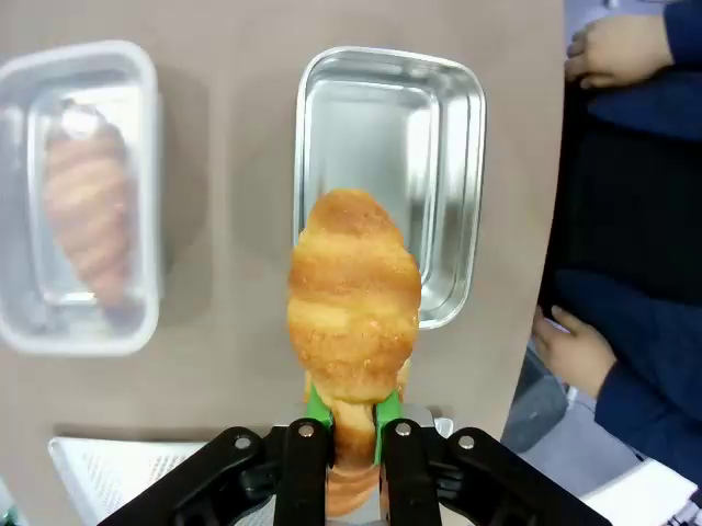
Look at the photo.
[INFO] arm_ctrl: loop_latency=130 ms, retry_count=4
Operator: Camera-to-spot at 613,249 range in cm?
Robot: 36.3
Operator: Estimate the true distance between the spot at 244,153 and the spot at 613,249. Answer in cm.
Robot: 37.6
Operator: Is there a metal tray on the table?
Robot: Yes, there is a shiny metal tray on the table.
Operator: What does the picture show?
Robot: A gripper with green tips holds a golden croissant-shaped bread over a table with a metal tray and a clear plastic container holding another bread, while a person stands at the side.
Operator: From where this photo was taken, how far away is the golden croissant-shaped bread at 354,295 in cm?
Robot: 10.9
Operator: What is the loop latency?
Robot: 130 ms
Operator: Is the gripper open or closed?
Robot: Closed around an item
